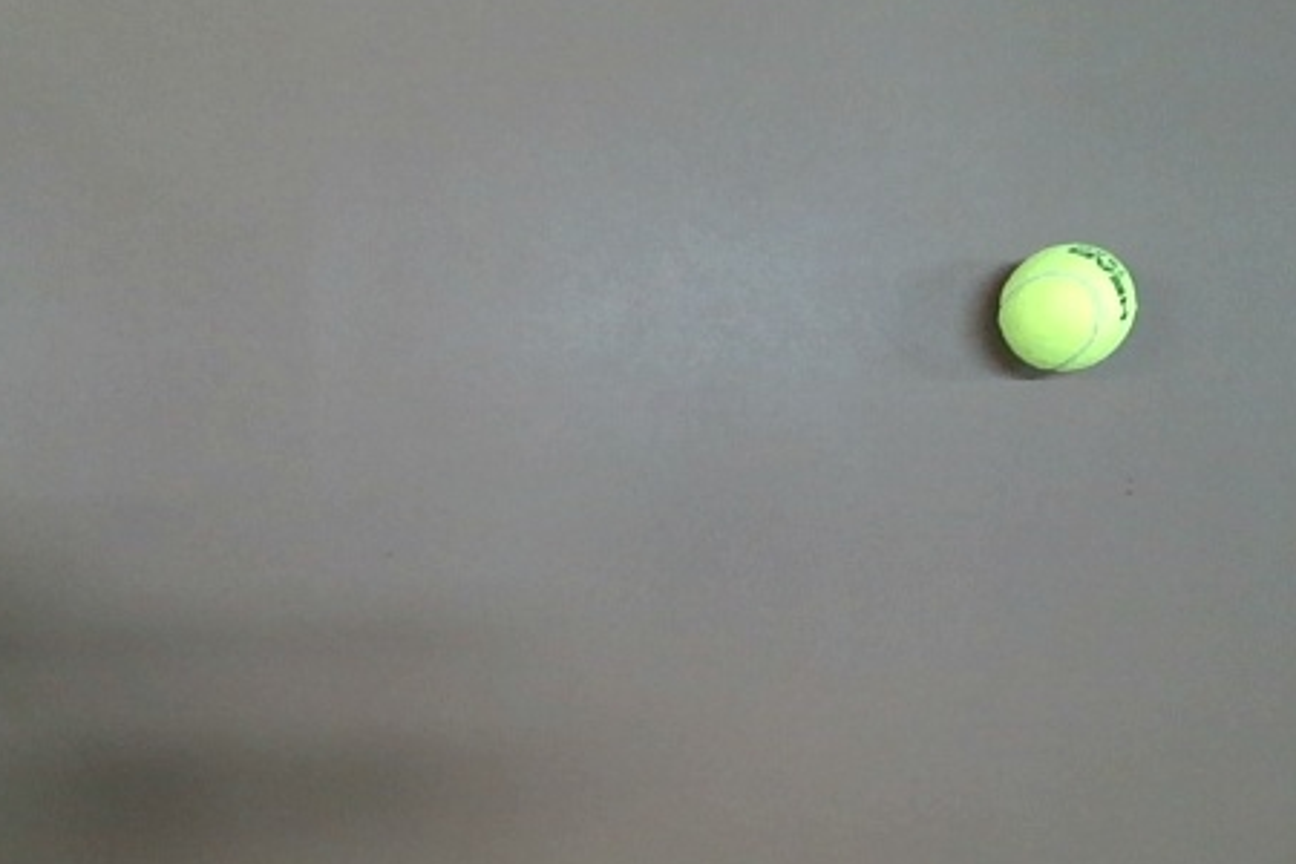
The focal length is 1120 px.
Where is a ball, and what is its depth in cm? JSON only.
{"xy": [1069, 298], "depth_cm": 57.2}
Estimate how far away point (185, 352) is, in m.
0.63
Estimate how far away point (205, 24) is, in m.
0.61
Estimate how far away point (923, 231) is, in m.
0.62
